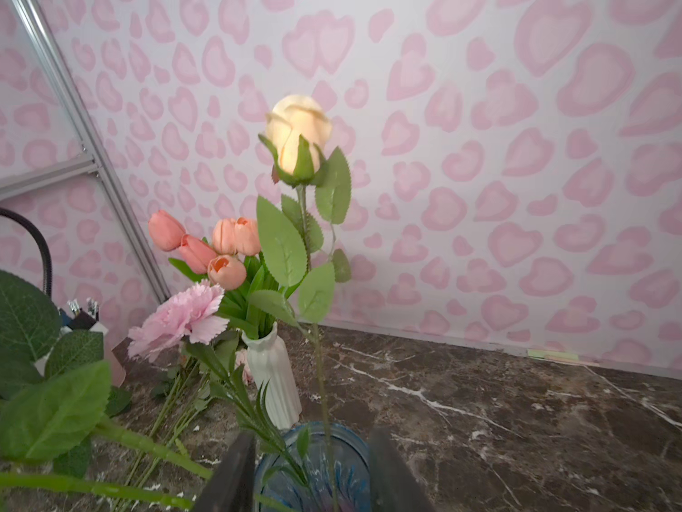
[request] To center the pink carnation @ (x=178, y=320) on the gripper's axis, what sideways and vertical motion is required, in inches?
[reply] You'd move 3.5 in left and 1.1 in down.
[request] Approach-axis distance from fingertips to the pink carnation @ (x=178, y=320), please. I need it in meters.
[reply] 0.105 m from the fingertips.
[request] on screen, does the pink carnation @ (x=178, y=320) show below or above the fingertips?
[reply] The pink carnation @ (x=178, y=320) appears above the fingertips in the image.
